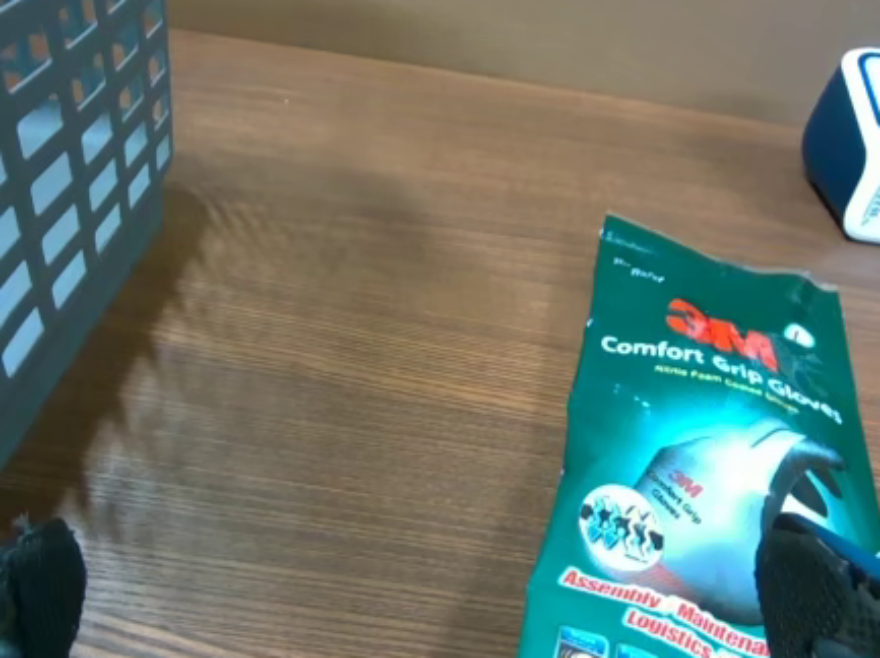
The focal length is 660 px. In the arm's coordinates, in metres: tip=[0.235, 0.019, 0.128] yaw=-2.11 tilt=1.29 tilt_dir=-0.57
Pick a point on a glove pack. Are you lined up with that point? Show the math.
Glove pack: at (718, 459)
Going straight down, the gripper lands: below the image
Gap right in the image ~ 0.132 m
Gap up in the image ~ 0.109 m
Image right, in the arm's axes = (cos(yaw), sin(yaw)) = (cos(-2.11), sin(-2.11)) = (-0.513, -0.858)
Image up, in the arm's axes = (-sin(yaw), cos(yaw)) = (0.858, -0.513)
Move = gap right * image right + gap up * image up = 0.132 * (-0.513, -0.858) + 0.109 * (0.858, -0.513) = (0.026, -0.169) m
New position = tip + move = (0.235, 0.019) + (0.026, -0.169) = (0.261, -0.150) m
Distance to move = sqrt(0.026**2 + (-0.169)**2) = 0.171 m
Lined up (within 0.02 m)? 0.171 >= 0.02, so no
